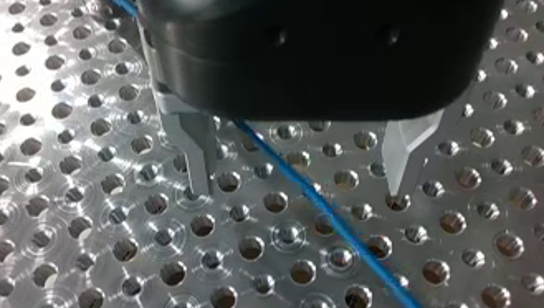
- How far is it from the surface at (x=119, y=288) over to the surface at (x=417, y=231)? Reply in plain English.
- Measured point to point, the surface at (x=119, y=288) and the surface at (x=417, y=231) are 4.2in apart.
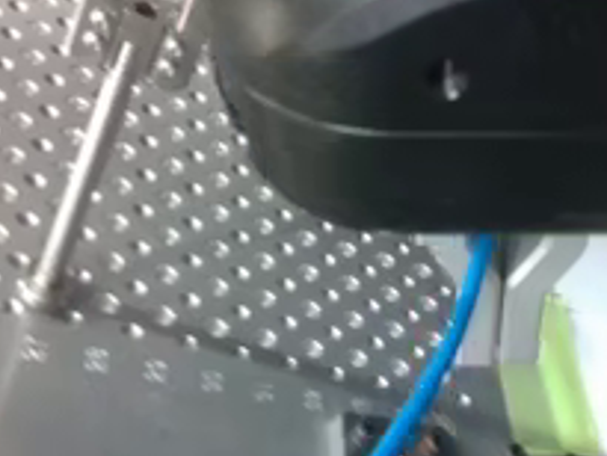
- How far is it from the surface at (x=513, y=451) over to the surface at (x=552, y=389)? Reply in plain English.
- Measured point to point, the surface at (x=513, y=451) and the surface at (x=552, y=389) are 2.0in apart.
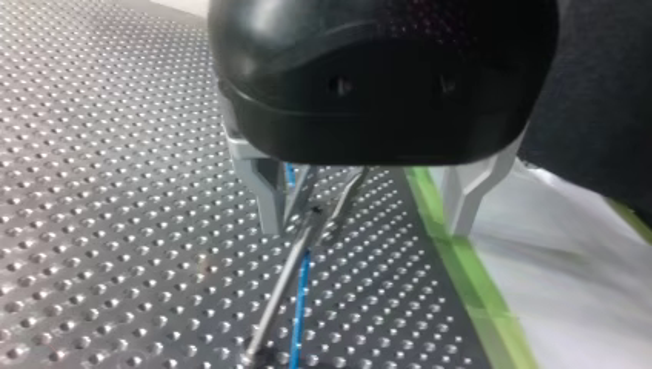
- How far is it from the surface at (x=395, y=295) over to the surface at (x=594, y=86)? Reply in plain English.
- Measured point to point, the surface at (x=395, y=295) and the surface at (x=594, y=86) are 22.8in apart.
